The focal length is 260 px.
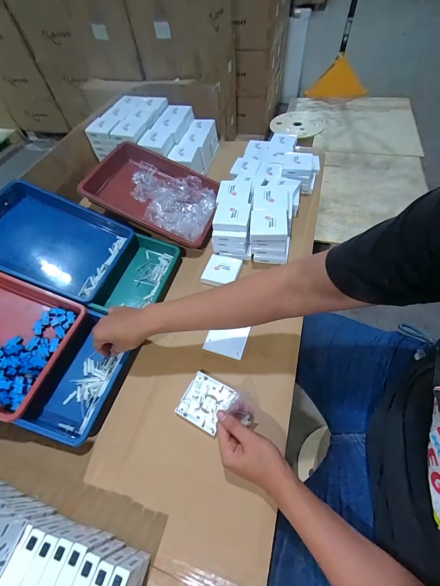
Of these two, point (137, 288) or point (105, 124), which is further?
point (105, 124)

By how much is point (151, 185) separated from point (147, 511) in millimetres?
762

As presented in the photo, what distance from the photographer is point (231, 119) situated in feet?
5.706

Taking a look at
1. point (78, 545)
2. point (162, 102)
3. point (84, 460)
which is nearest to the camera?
point (78, 545)

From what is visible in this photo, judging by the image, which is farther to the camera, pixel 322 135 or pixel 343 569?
pixel 322 135

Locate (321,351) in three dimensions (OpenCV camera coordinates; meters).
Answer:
(0.211, 0.121, 0.537)

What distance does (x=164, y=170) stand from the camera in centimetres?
80.3

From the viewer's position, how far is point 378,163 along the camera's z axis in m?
1.996

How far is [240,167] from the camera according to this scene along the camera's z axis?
851 millimetres

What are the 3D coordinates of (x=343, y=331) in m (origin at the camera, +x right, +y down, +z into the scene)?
(0.271, 0.085, 0.568)

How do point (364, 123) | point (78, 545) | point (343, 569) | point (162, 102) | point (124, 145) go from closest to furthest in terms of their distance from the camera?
1. point (343, 569)
2. point (78, 545)
3. point (124, 145)
4. point (162, 102)
5. point (364, 123)

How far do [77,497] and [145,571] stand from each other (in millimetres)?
158

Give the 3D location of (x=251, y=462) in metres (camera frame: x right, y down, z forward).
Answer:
(0.047, 0.256, 0.392)

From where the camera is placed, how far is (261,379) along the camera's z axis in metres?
0.517

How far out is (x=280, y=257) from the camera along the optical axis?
26.10 inches

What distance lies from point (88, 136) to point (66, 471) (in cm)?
88.8

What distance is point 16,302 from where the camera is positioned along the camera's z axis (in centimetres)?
55.1

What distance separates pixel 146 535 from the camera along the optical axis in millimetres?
404

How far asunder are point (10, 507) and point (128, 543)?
181mm

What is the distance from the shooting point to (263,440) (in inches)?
15.94

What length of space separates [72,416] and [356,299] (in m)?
0.538

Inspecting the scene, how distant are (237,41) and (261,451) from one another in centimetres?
194.1

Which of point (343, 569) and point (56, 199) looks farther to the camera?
point (56, 199)
